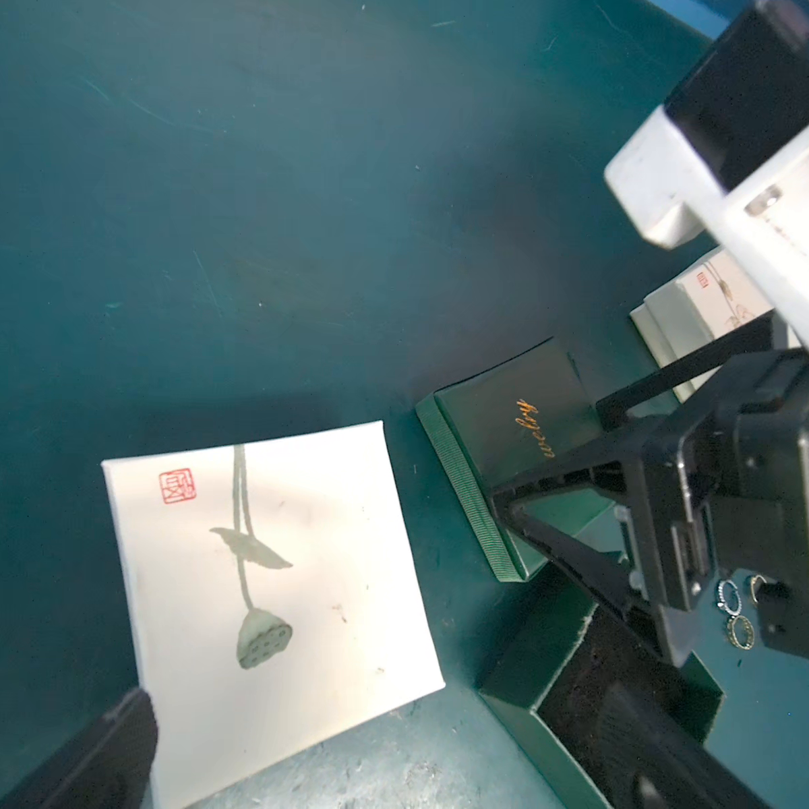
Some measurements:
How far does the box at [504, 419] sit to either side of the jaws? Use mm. right 53 millimeters
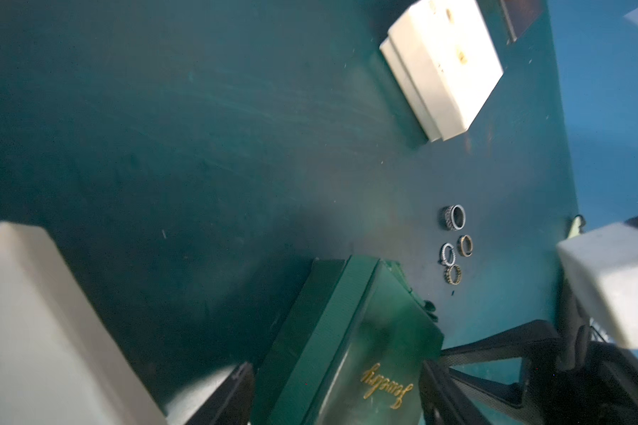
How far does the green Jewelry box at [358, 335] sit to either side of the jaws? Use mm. right 9 millimeters
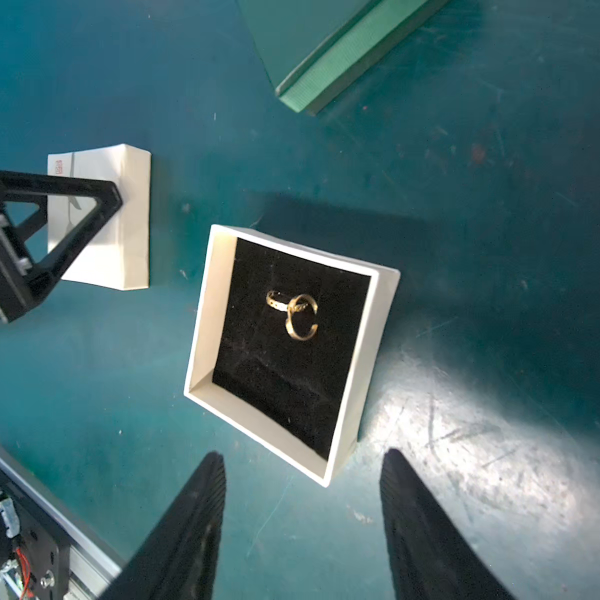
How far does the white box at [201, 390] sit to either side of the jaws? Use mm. left 56 millimeters
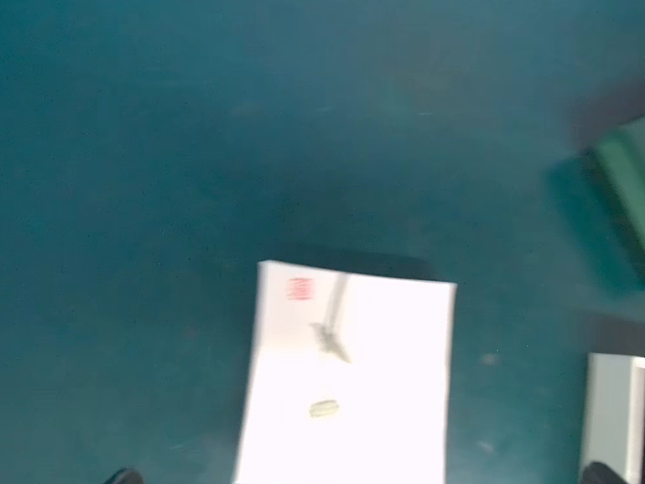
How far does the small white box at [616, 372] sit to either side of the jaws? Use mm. right 126 millimeters
